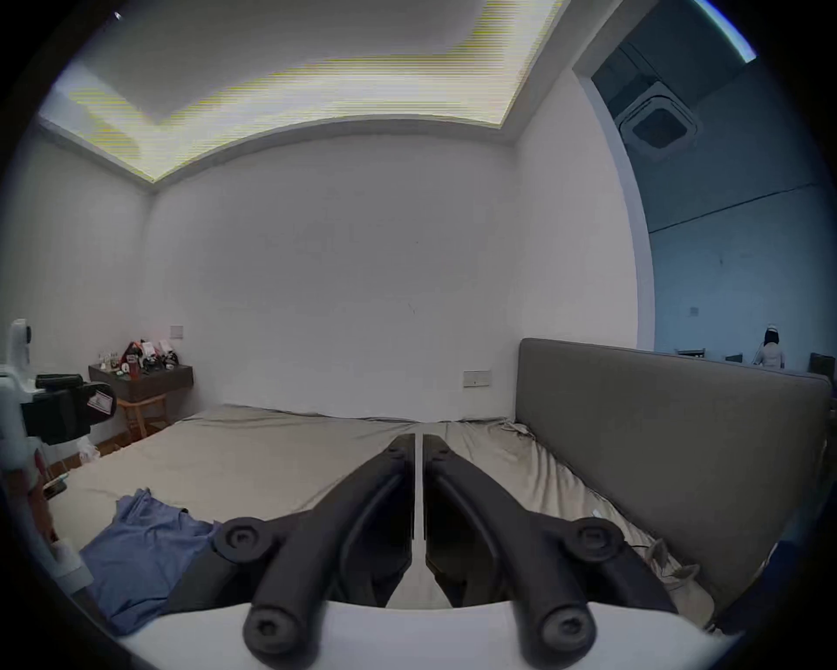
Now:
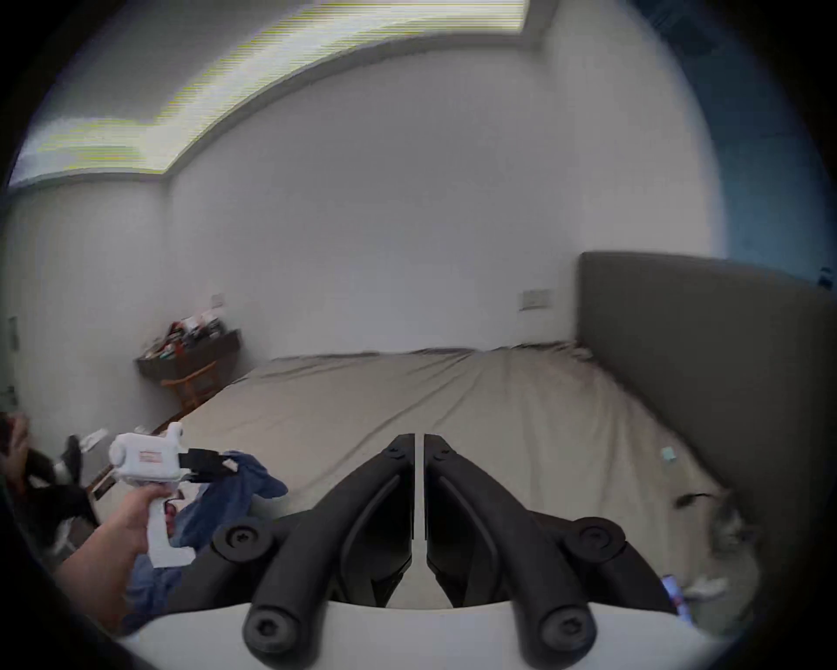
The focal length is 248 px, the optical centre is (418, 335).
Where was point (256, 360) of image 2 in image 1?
[205, 402]
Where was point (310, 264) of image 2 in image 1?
[272, 320]
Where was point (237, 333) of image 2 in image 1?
[190, 369]
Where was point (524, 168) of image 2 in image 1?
[481, 258]
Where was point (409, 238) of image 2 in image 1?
[368, 312]
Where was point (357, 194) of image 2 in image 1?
[327, 262]
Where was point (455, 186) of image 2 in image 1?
[416, 270]
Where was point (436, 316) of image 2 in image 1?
[384, 387]
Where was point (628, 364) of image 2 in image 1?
[560, 439]
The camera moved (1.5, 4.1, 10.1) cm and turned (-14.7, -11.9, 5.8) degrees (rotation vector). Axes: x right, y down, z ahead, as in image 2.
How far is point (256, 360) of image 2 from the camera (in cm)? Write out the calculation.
Same point in image 1: (205, 402)
Lens distortion: too large to triangulate
Depth by eye ≈ 162.0 cm
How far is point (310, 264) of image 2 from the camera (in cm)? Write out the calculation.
Same point in image 1: (272, 320)
Lens distortion: too large to triangulate
Depth by eye ≈ 134.8 cm
